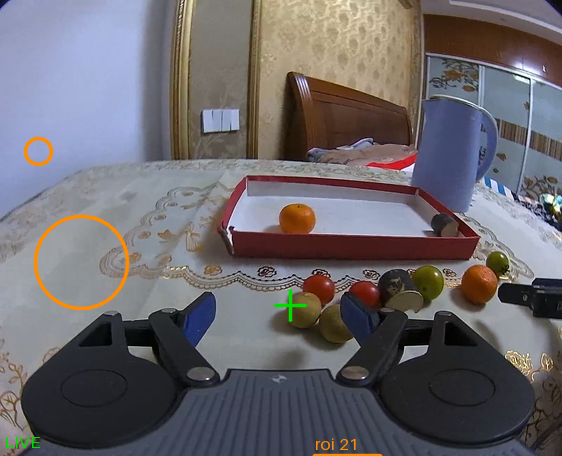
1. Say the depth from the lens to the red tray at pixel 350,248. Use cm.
27.3cm
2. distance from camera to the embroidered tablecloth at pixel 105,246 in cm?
27.8cm
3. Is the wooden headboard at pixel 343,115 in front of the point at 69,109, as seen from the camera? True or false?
false
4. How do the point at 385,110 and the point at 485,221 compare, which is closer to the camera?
the point at 485,221
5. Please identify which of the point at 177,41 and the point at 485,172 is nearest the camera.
the point at 485,172
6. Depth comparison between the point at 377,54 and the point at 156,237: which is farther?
the point at 377,54
